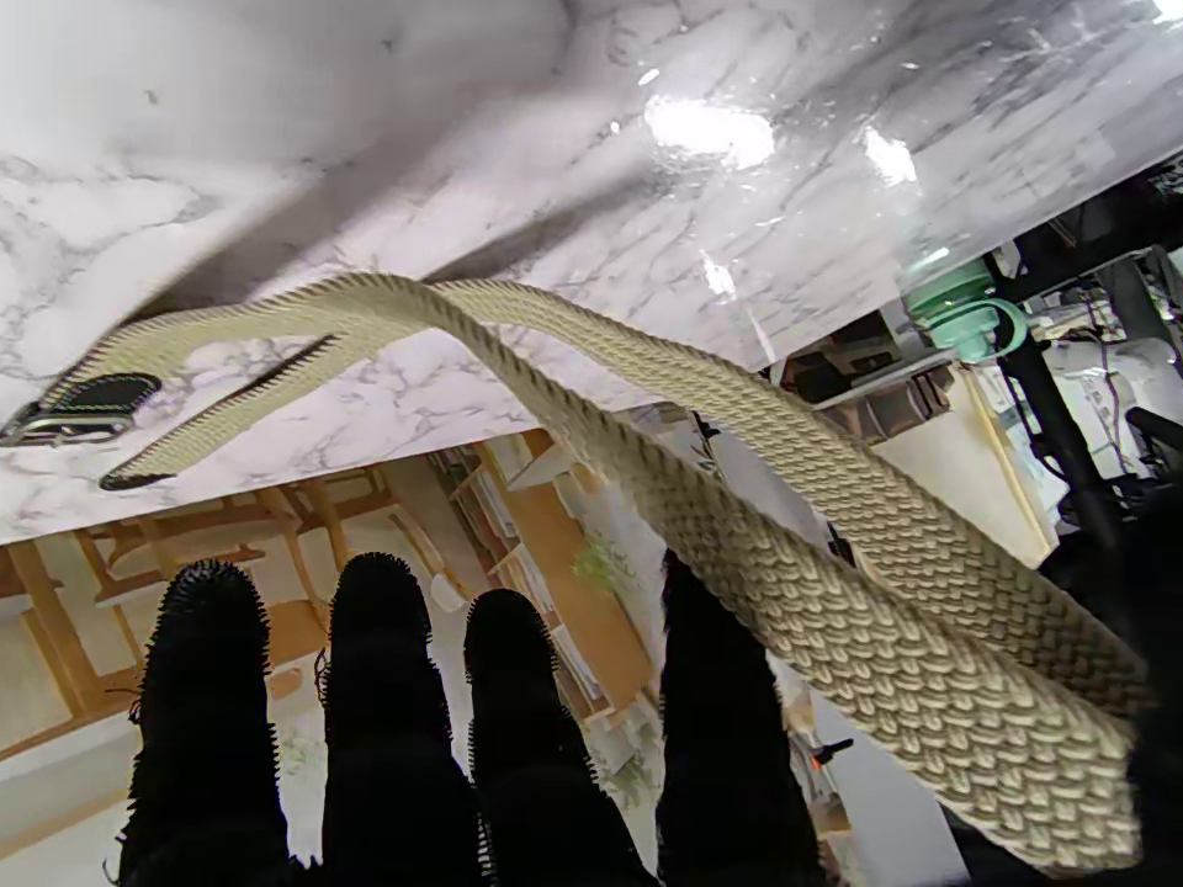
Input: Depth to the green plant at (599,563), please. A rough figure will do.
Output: It's roughly 109 cm from the lens.
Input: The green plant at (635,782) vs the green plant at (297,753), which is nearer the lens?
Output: The green plant at (297,753) is closest.
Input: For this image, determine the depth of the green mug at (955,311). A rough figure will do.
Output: Its depth is about 74 cm.
